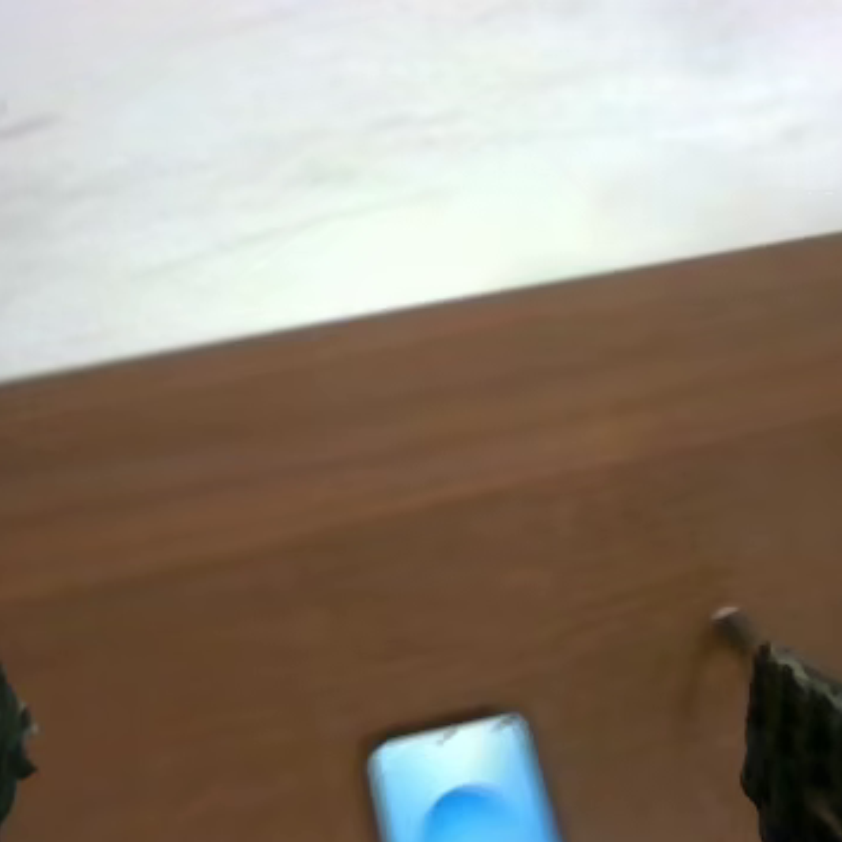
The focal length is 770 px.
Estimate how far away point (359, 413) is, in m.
0.477
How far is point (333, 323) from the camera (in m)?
0.517
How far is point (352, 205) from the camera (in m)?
0.445
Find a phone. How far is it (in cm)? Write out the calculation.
Location: (458, 783)
Endpoints: (378, 816), (540, 781)
Size in pixels = sqrt((540 - 378)^2 + (816 - 781)^2) = 166 px
True size ≈ 7.6 cm
Depth = focal length * true size / size in pixels = 770 * 7.6 / 166 = 35.3 cm
